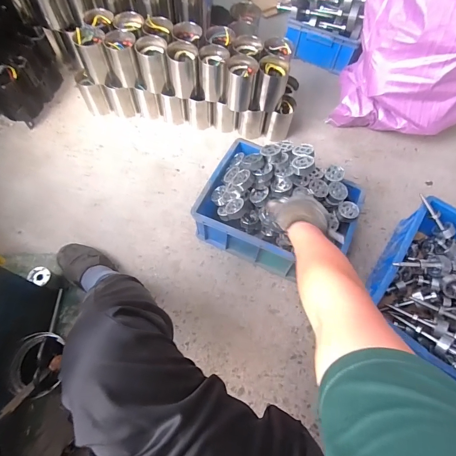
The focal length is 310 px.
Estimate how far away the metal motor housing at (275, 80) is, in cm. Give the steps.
Endpoints: (272, 55), (269, 112)
Actual size ≈ 18.1 cm
Size in pixels = sqrt((272 - 269)^2 + (112 - 55)^2) = 57 px
Distance = focal length * actual size / size in pixels = 310 * 18.1 / 57 = 98.4 cm
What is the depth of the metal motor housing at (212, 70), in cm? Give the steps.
Endpoints: (214, 44), (207, 101)
Actual size ≈ 18.2 cm
Size in pixels = sqrt((214 - 207)^2 + (101 - 44)^2) = 57 px
Distance = focal length * actual size / size in pixels = 310 * 18.2 / 57 = 99.0 cm
